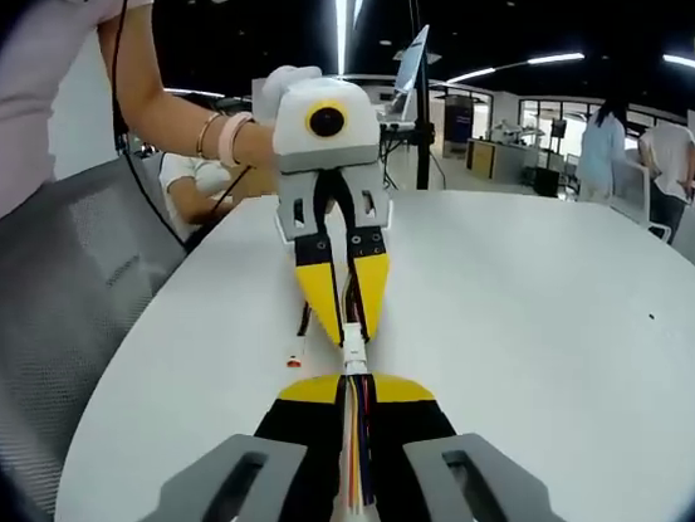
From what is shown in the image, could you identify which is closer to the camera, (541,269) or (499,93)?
(541,269)

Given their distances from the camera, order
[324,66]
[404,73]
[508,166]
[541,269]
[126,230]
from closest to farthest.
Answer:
[126,230]
[541,269]
[404,73]
[508,166]
[324,66]

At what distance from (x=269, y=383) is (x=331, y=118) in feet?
0.59

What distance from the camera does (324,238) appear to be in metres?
0.17

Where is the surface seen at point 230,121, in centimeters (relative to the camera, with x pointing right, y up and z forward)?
(-12.8, 15.2, 24.0)

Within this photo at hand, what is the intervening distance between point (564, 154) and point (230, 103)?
6.79 metres

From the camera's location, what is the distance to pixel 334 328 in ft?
0.47

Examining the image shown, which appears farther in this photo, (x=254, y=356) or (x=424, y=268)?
(x=424, y=268)

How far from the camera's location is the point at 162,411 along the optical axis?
0.415ft

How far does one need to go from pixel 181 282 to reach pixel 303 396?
252mm

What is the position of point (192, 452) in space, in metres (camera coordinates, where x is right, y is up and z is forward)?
(-0.092, -0.114, 0.107)

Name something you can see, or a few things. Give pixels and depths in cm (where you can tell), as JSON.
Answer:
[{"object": "grey mesh chair", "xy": [53, 305]}, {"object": "white connector", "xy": [355, 355], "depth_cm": 13.0}]

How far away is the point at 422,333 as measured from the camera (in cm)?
20.0

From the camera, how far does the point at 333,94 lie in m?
0.14

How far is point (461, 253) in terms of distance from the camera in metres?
0.32

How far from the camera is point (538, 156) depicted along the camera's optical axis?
353.8 centimetres

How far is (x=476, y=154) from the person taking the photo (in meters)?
4.04

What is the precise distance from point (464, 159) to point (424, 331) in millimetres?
5668
